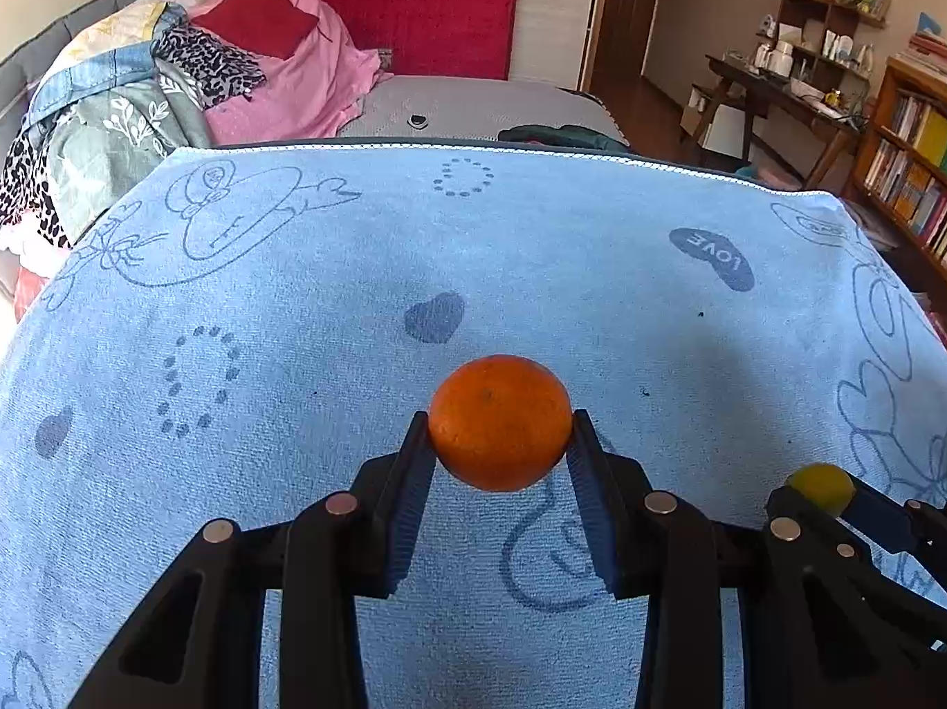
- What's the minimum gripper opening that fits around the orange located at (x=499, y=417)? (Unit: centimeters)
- 3.7 centimetres
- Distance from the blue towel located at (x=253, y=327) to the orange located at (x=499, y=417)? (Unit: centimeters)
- 16.0 centimetres
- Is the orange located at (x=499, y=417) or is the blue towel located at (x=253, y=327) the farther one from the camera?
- The blue towel
